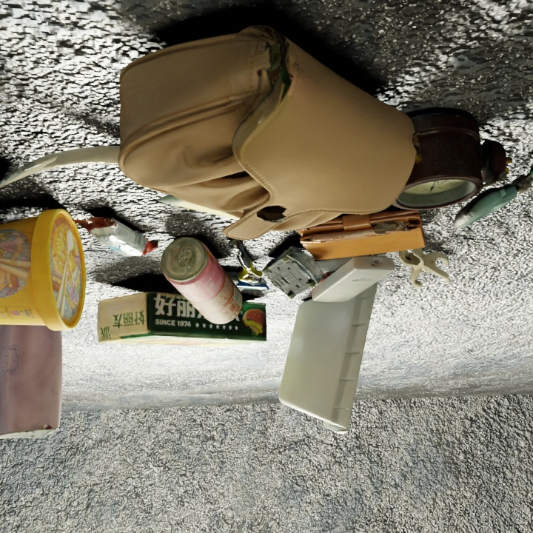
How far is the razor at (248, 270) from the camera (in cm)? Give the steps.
Opposite edges: (232, 239), (253, 290)
True size across the view: about 6.8 cm
Size in the image = sqrt((253 - 232)^2 + (290 - 239)^2) = 55 px
Focal length: about 680 px
Depth = focal length * true size / size in the image = 680 * 6.8 / 55 = 84.1 cm
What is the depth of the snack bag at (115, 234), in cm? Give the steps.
Opposite edges: (78, 219), (144, 255)
True size across the view: about 7.9 cm
Size in the image = sqrt((144 - 78)^2 + (255 - 219)^2) = 75 px
Depth = focal length * true size / size in the image = 680 * 7.9 / 75 = 71.6 cm
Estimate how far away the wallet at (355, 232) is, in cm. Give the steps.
Opposite edges: (300, 242), (423, 228)
True size across the view: about 13.6 cm
Size in the image = sqrt((423 - 300)^2 + (242 - 228)^2) = 124 px
Depth = focal length * true size / size in the image = 680 * 13.6 / 124 = 74.6 cm
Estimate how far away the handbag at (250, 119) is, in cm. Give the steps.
Opposite edges: (119, 133), (413, 133)
True size across the view: about 20.2 cm
Size in the image = 413 - 119 = 294 px
Depth = focal length * true size / size in the image = 680 * 20.2 / 294 = 46.7 cm
